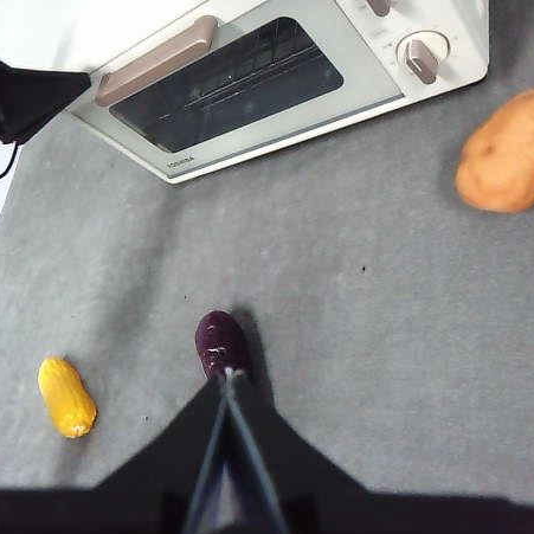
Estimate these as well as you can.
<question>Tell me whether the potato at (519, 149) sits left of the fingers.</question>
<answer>No</answer>
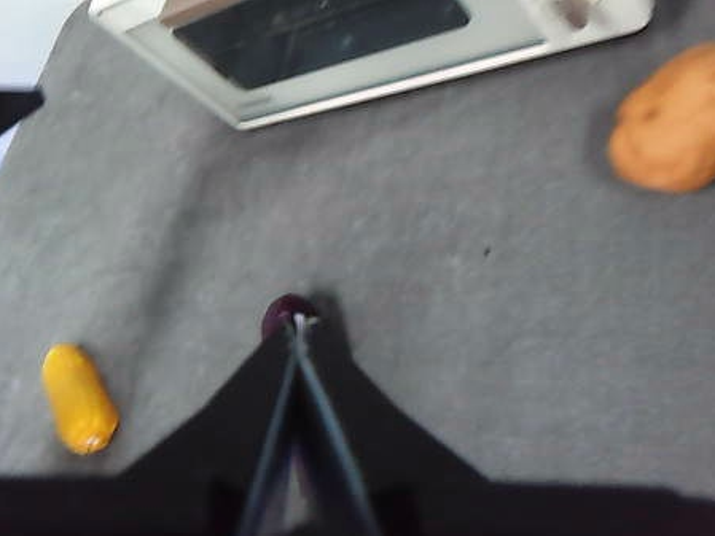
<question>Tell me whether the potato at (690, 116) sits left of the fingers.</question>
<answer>No</answer>
